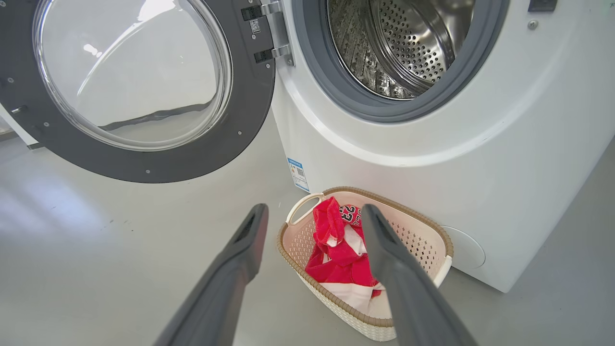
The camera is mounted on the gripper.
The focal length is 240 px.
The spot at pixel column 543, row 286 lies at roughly forty-five centimetres from the camera.
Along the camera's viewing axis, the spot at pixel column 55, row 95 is thirty-seven centimetres out.
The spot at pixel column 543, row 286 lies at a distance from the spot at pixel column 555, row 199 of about twenty-eight centimetres.
